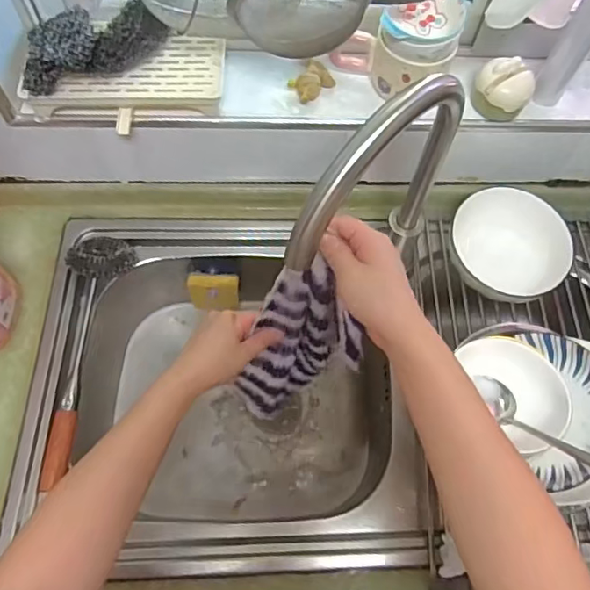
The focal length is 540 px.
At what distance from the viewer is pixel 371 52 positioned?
0.610 meters

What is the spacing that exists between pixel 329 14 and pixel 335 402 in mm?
565

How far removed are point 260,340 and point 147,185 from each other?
317 mm

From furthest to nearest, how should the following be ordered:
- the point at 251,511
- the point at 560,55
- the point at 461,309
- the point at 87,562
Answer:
the point at 251,511 → the point at 461,309 → the point at 560,55 → the point at 87,562

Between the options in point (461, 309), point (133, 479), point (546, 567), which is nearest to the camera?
point (546, 567)

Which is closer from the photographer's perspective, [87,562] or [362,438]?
[87,562]

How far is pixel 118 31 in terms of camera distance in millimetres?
574

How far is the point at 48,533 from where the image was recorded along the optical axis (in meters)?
0.394

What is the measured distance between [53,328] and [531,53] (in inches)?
26.89

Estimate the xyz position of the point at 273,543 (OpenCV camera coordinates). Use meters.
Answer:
(-0.023, 0.283, 0.657)

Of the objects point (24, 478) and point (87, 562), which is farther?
point (24, 478)

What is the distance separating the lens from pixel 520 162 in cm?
71.1

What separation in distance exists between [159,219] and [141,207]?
0.029 meters

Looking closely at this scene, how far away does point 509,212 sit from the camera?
70.8 centimetres

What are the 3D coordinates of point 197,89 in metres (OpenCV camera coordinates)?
(-0.109, -0.231, 0.592)

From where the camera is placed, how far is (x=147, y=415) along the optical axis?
1.518ft

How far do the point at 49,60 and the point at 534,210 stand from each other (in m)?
0.597

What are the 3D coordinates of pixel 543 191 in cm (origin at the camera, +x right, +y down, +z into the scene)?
(36.5, -15.3, 76.6)

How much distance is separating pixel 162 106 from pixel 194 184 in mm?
155

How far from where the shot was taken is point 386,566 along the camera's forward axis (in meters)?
0.616

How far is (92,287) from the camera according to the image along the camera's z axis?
701mm

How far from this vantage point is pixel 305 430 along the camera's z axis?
2.798 feet

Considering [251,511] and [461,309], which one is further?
[251,511]
